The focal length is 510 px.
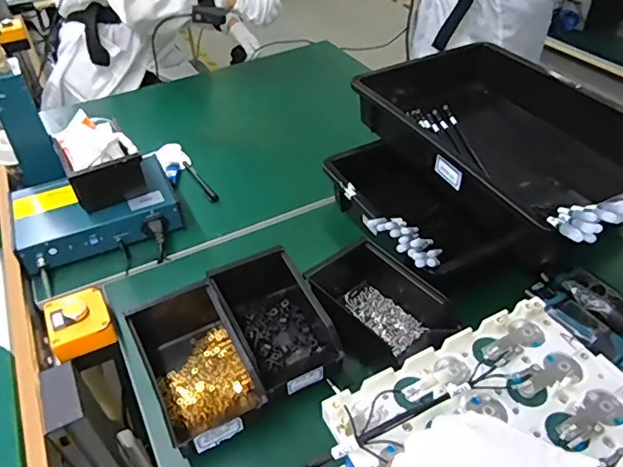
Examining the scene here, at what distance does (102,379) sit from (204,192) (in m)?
0.356

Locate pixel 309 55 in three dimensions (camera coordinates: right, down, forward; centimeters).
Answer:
(-0.5, -44.5, 128.8)

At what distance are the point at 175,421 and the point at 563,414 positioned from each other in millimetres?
385

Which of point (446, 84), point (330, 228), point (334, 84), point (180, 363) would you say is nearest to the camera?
point (180, 363)

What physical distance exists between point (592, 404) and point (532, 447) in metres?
0.145

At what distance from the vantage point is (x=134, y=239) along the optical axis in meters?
0.764

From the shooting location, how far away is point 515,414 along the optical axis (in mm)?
412

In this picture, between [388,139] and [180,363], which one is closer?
[180,363]

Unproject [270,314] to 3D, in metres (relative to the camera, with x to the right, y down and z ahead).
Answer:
(-0.052, 0.105, 0.665)

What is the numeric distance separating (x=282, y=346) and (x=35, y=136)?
542mm

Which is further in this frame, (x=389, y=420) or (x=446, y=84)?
(x=446, y=84)

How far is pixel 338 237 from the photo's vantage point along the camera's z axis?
0.779 metres

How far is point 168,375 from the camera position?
61.0 centimetres

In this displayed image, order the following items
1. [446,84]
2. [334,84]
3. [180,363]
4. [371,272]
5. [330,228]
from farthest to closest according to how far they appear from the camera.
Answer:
[334,84] → [446,84] → [330,228] → [371,272] → [180,363]

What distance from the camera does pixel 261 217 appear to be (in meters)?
0.831

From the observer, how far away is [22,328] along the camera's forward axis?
2.078 feet

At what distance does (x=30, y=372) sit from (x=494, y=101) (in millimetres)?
811

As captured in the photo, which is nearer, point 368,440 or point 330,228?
point 368,440

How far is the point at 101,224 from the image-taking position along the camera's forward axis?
2.427ft

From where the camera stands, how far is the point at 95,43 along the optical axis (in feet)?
3.780

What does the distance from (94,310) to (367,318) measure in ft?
1.135

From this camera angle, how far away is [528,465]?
0.962 ft

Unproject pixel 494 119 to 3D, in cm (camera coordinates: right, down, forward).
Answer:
(32.3, -20.0, 90.4)
